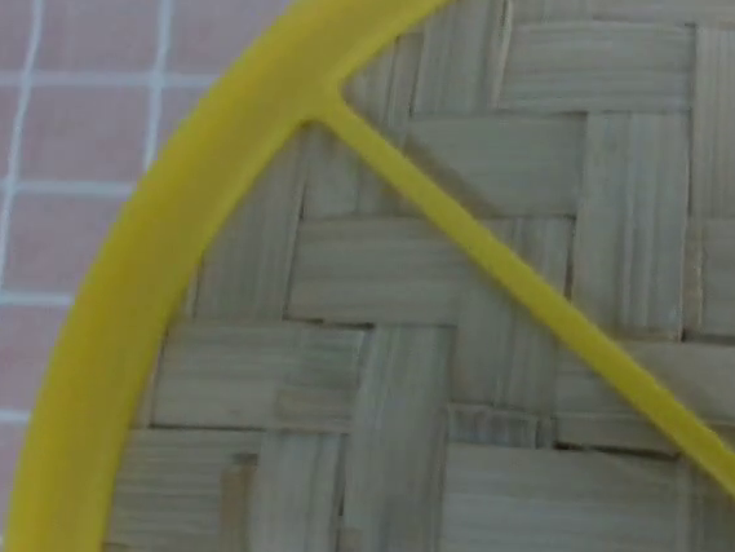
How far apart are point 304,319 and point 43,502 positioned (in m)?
0.041

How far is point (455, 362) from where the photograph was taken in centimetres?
15.3

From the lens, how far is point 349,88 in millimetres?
169

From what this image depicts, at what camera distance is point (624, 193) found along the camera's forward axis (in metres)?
0.155

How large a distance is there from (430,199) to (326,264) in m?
0.017

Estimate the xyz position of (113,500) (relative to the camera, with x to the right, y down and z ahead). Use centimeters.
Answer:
(-3.4, 3.0, 16.0)

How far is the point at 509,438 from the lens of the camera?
0.148 meters

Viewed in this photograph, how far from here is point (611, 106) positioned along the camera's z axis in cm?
15.9

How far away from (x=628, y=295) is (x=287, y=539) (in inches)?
2.15

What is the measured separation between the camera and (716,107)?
0.155 metres

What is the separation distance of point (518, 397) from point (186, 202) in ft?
0.179

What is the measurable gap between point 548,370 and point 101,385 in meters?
0.061

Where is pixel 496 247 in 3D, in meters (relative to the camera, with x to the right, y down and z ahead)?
(0.017, -0.004, 0.155)

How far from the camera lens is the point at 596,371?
147 millimetres

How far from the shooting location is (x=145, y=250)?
166mm

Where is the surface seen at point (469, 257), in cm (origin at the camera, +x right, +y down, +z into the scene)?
(1.4, -0.2, 15.7)

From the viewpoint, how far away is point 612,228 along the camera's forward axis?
0.153 m

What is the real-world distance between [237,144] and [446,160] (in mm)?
30
